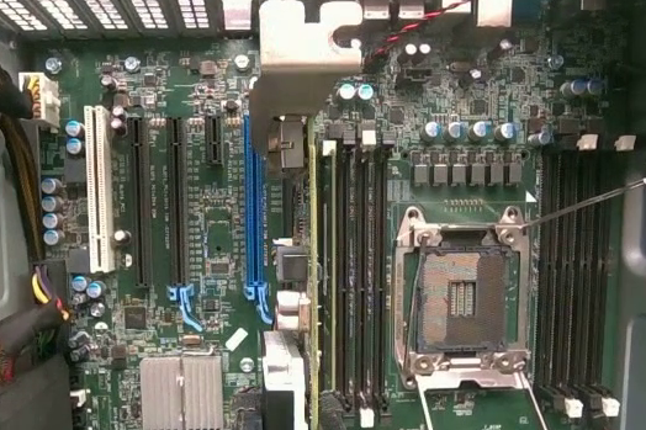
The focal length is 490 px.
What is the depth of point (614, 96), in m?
0.27
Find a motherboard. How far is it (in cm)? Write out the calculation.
Pixel: (175, 232)
Edges: (46, 233), (614, 255)
Size in pixels = √((614 − 46)² + (255 − 233)²) = 568 px
Real size ≈ 31.4 cm
Distance = focal length × real size / size in pixels = 490 × 31.4 / 568 = 27.1 cm
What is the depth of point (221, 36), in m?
0.26
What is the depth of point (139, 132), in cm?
25.2
